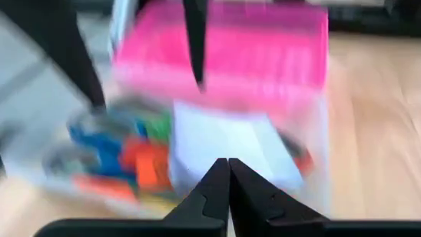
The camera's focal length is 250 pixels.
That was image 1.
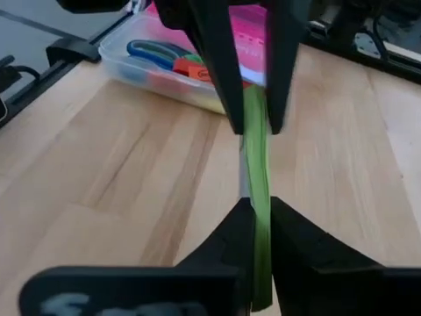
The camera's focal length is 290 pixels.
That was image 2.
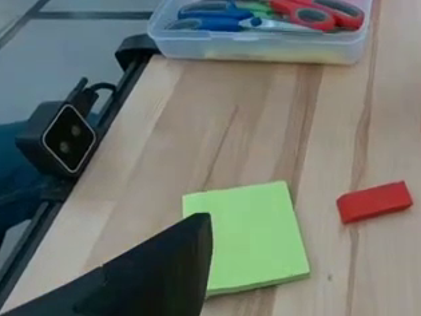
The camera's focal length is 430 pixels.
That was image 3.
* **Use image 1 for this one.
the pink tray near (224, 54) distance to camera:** 284 mm
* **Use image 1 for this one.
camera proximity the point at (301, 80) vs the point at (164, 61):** The point at (301, 80)
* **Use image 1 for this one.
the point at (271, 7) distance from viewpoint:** 297 mm
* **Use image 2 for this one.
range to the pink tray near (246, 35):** 476 mm
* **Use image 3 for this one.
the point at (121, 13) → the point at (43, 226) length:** 2028 mm
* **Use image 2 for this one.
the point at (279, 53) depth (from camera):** 103 mm
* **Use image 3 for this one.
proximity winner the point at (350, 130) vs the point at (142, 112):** The point at (350, 130)
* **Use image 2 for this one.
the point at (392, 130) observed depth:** 401 mm
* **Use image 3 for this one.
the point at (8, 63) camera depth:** 2152 mm
